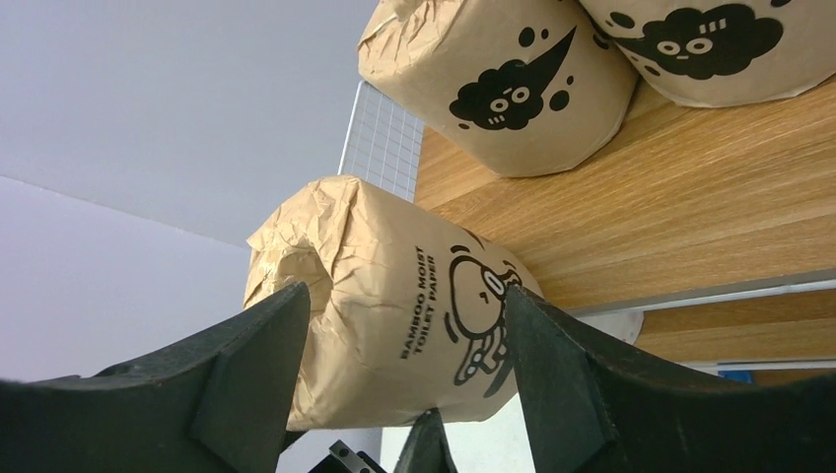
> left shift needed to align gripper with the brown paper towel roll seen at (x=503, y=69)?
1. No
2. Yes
1.
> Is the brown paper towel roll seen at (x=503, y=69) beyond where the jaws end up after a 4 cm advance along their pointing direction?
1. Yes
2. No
1.
